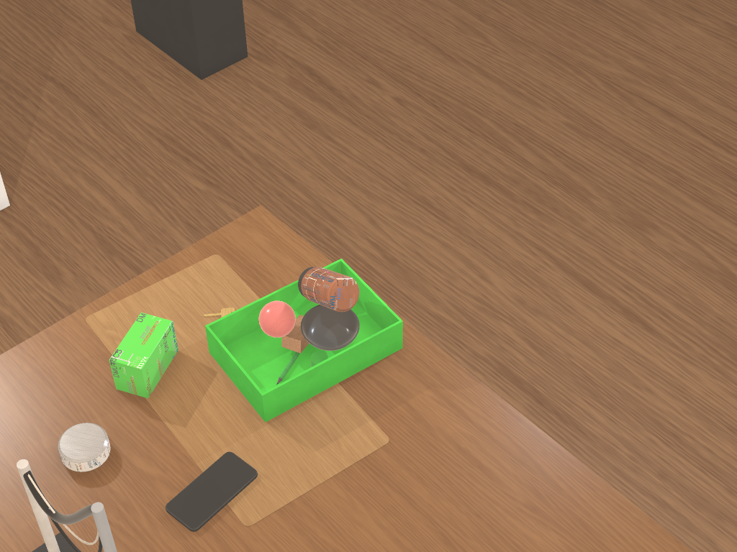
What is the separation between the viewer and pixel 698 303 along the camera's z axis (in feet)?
10.60

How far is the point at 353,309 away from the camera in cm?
233.4

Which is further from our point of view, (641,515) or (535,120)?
(535,120)

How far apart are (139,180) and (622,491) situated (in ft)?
5.54

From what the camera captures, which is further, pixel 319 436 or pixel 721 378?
pixel 721 378

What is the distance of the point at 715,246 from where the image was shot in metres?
3.38

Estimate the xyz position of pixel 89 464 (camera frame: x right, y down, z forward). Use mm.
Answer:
(-474, 321, 2066)

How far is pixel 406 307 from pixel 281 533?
131.2 cm

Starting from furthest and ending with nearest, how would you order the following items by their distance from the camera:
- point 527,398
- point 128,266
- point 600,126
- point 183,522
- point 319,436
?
point 600,126 > point 128,266 > point 527,398 > point 319,436 > point 183,522

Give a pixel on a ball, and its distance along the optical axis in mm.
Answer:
(277, 319), 2187 mm

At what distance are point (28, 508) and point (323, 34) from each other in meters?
2.46

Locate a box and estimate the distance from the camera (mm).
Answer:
(144, 355), 2153 mm

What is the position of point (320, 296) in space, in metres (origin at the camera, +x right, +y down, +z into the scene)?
(-0.086, 0.037, 2.193)

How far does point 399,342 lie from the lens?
7.378 feet

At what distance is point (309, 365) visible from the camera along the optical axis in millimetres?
2237

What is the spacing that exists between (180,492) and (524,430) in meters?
0.60

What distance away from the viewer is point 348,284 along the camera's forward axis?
2.18 metres

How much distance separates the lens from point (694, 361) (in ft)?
10.14

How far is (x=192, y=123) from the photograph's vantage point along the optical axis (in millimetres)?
3795
